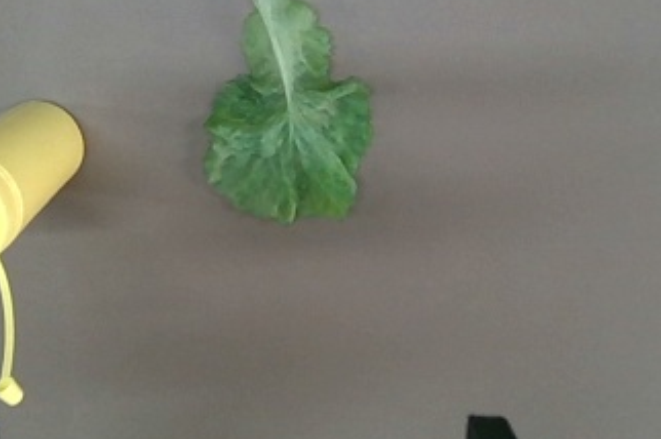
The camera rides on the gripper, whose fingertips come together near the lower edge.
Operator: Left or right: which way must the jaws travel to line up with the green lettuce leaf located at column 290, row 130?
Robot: Right
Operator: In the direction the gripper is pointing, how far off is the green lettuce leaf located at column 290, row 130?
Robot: ~39.5 centimeters
